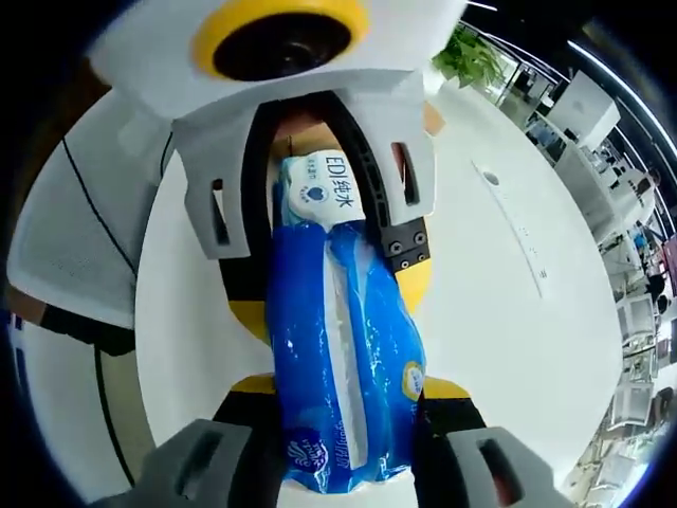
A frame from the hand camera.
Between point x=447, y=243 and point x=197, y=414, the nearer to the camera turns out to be point x=197, y=414.
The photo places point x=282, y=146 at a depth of 22.5 cm.
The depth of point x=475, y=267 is 25.7 cm.
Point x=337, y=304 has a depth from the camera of 8.8 cm.
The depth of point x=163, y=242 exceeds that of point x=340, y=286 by 11.4 cm.
